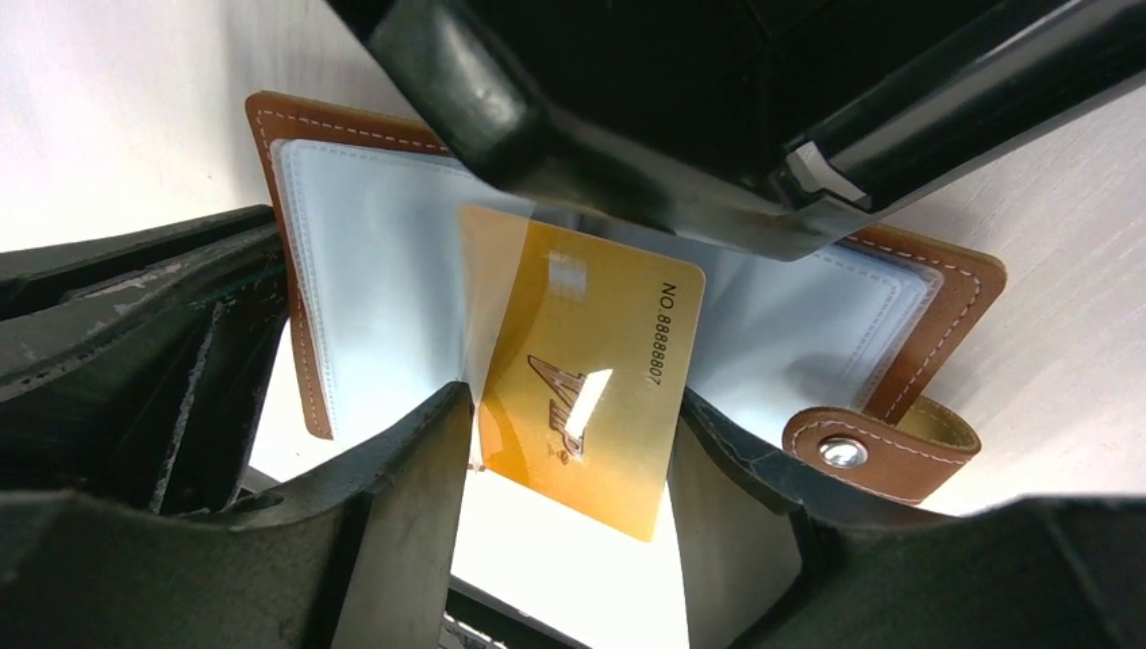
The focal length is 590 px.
Input: If a spotlight crossed the photo starting at the left edge, would it light the card holder near (912, 440) after or before lighting the centre?
Output: after
Input: Should a centred tool travel towards or away from the left side of the frame to grab the card holder near (912, 440)?
Output: away from
